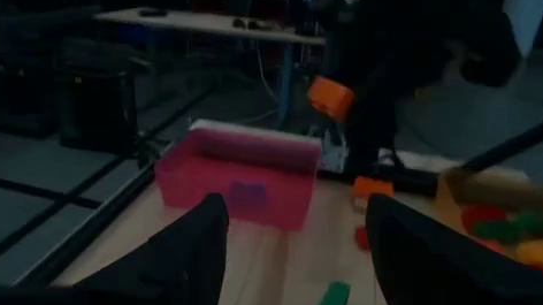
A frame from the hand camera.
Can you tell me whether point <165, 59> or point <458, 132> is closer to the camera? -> point <458, 132>
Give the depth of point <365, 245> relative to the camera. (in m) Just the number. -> 0.55
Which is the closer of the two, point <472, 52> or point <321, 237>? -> point <472, 52>
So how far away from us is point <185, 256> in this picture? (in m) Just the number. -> 0.07
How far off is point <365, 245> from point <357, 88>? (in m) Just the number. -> 0.32
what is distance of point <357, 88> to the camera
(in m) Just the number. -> 0.30
